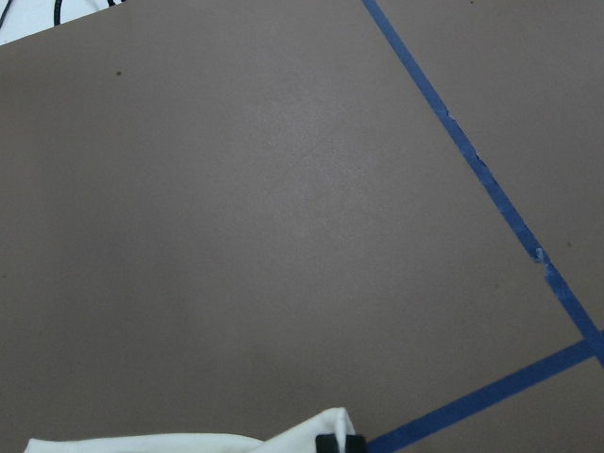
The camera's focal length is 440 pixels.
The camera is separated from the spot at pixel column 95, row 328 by 27.4cm.
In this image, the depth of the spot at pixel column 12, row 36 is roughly 39.4cm.
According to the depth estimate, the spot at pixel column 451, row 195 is 29.4cm from the camera.
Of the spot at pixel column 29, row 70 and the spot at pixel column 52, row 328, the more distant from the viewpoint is the spot at pixel column 29, row 70.
